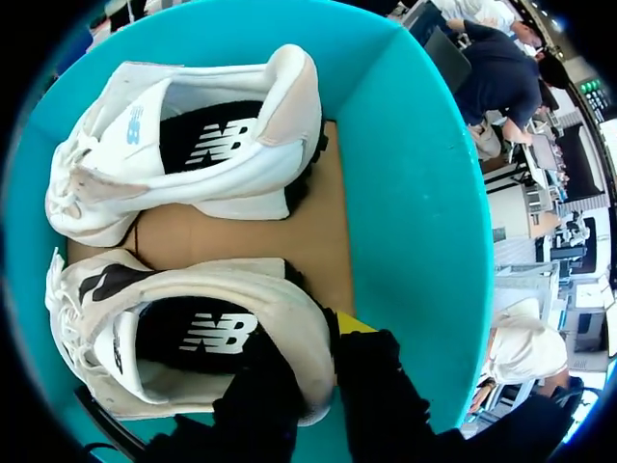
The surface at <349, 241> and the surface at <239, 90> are sixteen centimetres apart.
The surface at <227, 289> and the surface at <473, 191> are eleven centimetres apart.
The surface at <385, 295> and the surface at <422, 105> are thirteen centimetres apart.
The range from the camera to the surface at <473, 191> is seven centimetres.
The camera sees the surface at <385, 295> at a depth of fourteen centimetres.
